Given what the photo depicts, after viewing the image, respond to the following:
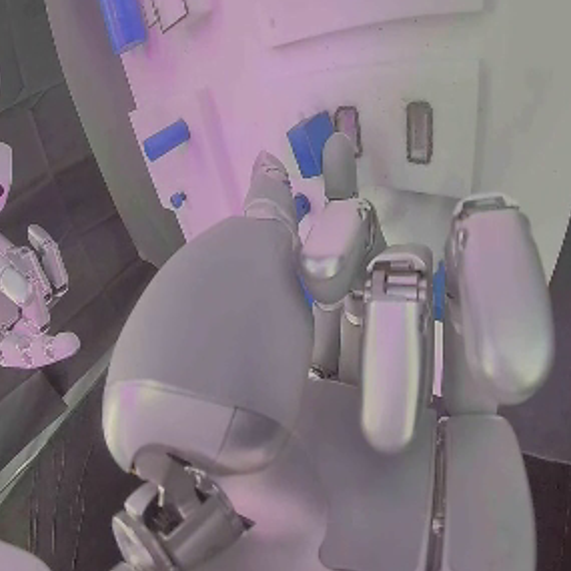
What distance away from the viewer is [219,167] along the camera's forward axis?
0.20 metres

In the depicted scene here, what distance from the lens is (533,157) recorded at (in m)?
0.08

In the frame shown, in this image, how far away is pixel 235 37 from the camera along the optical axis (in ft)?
0.44

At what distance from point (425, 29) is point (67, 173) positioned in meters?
1.11

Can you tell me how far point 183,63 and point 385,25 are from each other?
15.8 cm

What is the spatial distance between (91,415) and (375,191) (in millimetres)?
1170

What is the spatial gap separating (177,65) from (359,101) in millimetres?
158

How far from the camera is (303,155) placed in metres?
0.12

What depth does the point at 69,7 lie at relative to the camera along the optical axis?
0.834ft

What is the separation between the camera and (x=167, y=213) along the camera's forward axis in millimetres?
373

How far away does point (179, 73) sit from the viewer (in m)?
0.18

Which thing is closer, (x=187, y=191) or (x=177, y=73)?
(x=177, y=73)

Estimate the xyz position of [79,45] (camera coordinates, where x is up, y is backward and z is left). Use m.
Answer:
(0.287, -0.294, 0.336)

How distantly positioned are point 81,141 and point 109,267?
1.471 feet

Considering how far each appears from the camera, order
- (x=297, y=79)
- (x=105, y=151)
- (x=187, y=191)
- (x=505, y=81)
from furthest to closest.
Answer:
(x=105, y=151) > (x=187, y=191) > (x=297, y=79) > (x=505, y=81)

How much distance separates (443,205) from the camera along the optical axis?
0.12m

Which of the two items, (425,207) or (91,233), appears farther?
(91,233)

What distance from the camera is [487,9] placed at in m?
0.06

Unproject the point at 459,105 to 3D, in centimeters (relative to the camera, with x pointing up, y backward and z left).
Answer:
(5.4, -8.4, -6.8)

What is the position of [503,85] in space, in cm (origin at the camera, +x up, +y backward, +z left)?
(5.8, -7.3, -8.5)

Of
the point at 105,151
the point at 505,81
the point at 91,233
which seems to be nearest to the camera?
the point at 505,81

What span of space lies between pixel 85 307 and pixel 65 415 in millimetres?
375

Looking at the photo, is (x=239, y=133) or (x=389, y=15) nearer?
(x=389, y=15)
